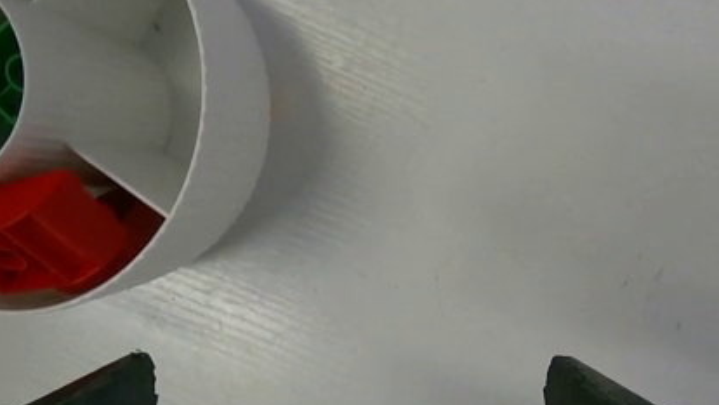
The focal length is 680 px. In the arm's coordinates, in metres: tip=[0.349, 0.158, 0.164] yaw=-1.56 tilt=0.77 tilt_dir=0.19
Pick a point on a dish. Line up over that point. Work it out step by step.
Dish: pixel (238, 99)
Spot straight below the gripper: (421, 285)
Gap right in the image ~ -0.055 m
Gap up in the image ~ 0.072 m
Image right, in the arm's axes = (cos(yaw), sin(yaw)) = (cos(-1.56), sin(-1.56)) = (0.011, -1.000)
Image up, in the arm's axes = (-sin(yaw), cos(yaw)) = (1.000, 0.011)
Move = gap right * image right + gap up * image up = -0.055 * (0.011, -1.000) + 0.072 * (1.000, 0.011) = (0.071, 0.056) m
New position = tip + move = (0.349, 0.158) + (0.071, 0.056) = (0.420, 0.214) m
Length of the move = sqrt(0.071**2 + 0.056**2) = 0.090 m
Lined up before moving (within 0.02 m)? 0.090 >= 0.02, so no
